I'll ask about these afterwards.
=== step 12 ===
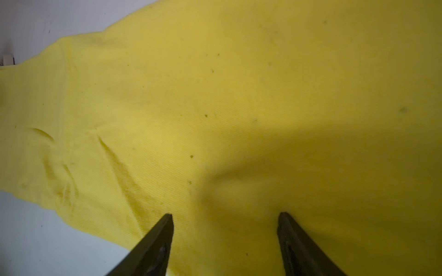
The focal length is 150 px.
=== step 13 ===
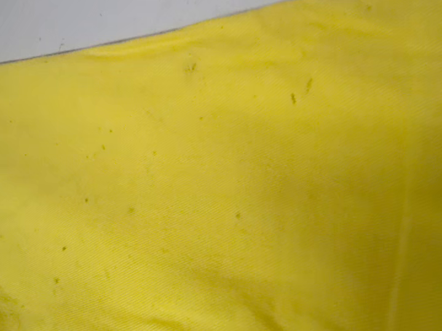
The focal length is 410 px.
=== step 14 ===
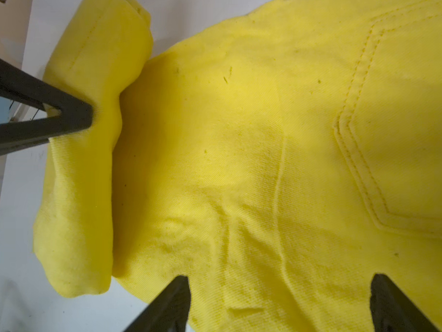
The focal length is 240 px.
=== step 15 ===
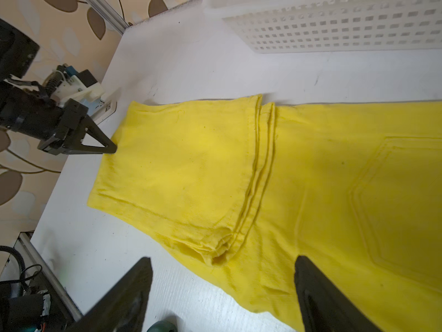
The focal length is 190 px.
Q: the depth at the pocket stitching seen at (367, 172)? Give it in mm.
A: It's about 190 mm away.
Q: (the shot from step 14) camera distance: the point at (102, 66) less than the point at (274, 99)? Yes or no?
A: No
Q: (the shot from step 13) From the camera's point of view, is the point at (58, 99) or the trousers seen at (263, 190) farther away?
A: the point at (58, 99)
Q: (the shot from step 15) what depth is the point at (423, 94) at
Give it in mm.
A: 190 mm.
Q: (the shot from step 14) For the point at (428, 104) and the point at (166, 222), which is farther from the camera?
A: the point at (166, 222)
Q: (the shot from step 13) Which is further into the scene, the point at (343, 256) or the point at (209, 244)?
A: That's the point at (209, 244).
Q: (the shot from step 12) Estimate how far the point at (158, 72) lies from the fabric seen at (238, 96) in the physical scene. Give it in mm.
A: Close to 80 mm.
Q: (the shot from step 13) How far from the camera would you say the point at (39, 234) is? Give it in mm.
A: That's 273 mm.
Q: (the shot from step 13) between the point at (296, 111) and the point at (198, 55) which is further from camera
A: The point at (198, 55), by depth.
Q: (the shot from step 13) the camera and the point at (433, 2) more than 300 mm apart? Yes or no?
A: No
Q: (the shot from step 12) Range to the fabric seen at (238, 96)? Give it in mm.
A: 110 mm.
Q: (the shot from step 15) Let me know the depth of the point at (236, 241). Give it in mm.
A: It's roughly 223 mm from the lens.
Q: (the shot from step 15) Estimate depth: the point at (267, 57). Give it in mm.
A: Looks like 303 mm.
